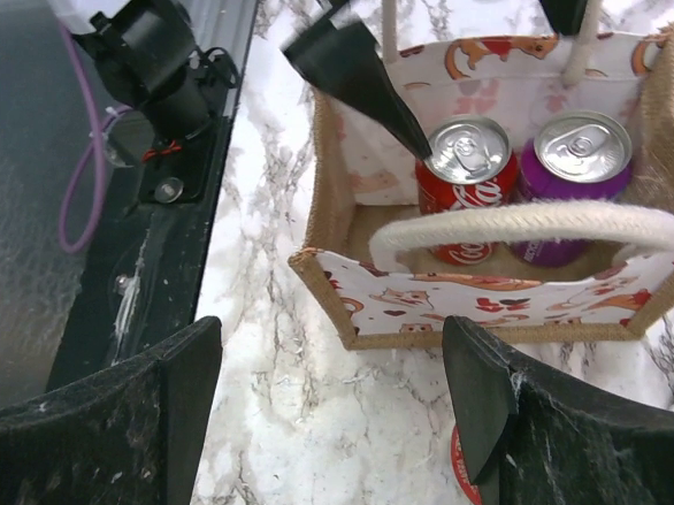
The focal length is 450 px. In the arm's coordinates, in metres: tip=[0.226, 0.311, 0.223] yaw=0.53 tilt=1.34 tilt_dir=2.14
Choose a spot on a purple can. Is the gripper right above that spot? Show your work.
Purple can: at (581, 146)
Where the gripper would land: (387, 415)
Error right in the picture: about 0.133 m
Error up in the picture: about 0.133 m
Picture right, in the arm's axes = (cos(yaw), sin(yaw)) = (cos(0.53), sin(0.53)) = (0.863, 0.506)
Picture up, in the arm's axes = (-sin(yaw), cos(yaw)) = (-0.506, 0.863)
Move = error right * picture right + error up * picture up = 0.133 * (0.863, 0.506) + 0.133 * (-0.506, 0.863) = (0.047, 0.182) m
Goal = tip + move = (0.226, 0.311) + (0.047, 0.182) = (0.273, 0.493) m
Distance to move = sqrt(0.047^2 + 0.182^2) = 0.188 m
Lined up (within 0.02 m)? 0.188 >= 0.02, so no
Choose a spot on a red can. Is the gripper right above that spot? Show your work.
Red can: at (468, 165)
Where the gripper would land: (387, 415)
Error right in the picture: about 0.066 m
Error up in the picture: about 0.128 m
Picture right, in the arm's axes = (cos(yaw), sin(yaw)) = (cos(0.53), sin(0.53)) = (0.863, 0.506)
Picture up, in the arm's axes = (-sin(yaw), cos(yaw)) = (-0.506, 0.863)
Move = error right * picture right + error up * picture up = 0.066 * (0.863, 0.506) + 0.128 * (-0.506, 0.863) = (-0.008, 0.144) m
Goal = tip + move = (0.226, 0.311) + (-0.008, 0.144) = (0.218, 0.455) m
Distance to move = sqrt((-0.008)^2 + 0.144^2) = 0.144 m
Lined up (within 0.02 m)? 0.144 >= 0.02, so no
